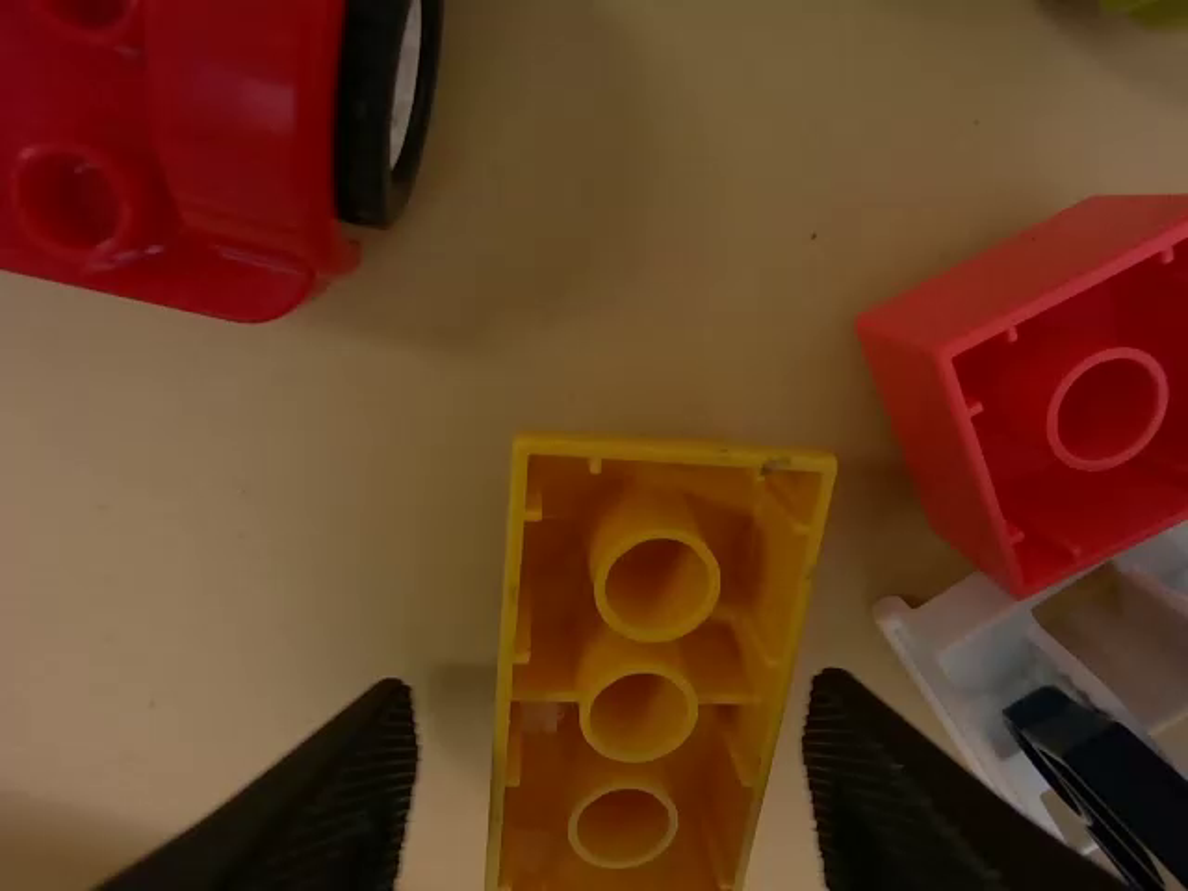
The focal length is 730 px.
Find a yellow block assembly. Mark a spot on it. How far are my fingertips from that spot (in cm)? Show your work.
Where the fingertips would meet: at (613, 715), depth ≈ 9.5 cm
Yellow block assembly: at (661, 557), depth ≈ 8.5 cm
Ahead = object depth - fingertip depth = 8.5 - 9.5 = -1.0 cm
Right of the fingertips ≈ 0.6 cm
Down from the fingertips ≈ -2.2 cm
Straight-line distance = √(ahead² + right² + down²) = √((-1.0)² + 0.6² + (-2.2)²) = 2.5 cm
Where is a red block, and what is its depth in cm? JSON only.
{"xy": [1029, 366], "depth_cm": 7.4}
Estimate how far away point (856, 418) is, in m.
0.096
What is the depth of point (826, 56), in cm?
8.1
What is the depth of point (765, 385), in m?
0.093
